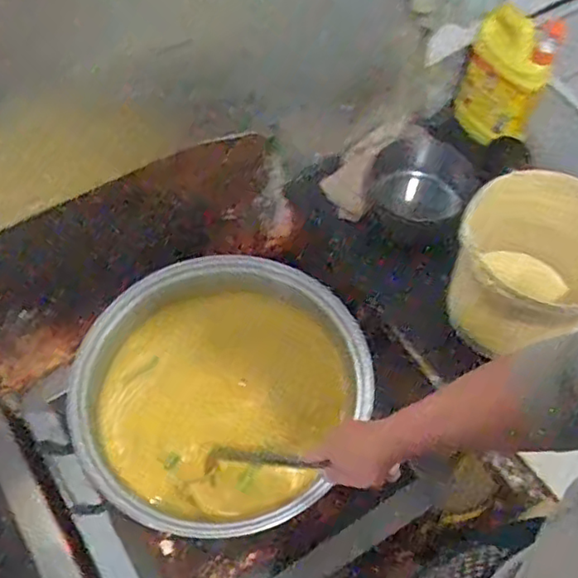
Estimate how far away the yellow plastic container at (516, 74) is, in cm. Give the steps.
Opposite edges: (527, 15), (482, 145)
Real span ≈ 24.5 cm
Apparent span = √((527 - 482)² + (145 - 15)²) = 138 px
Focal length ≈ 620 px
Distance = focal length × real span / apparent span = 620 × 24.5 / 138 = 110.1 cm
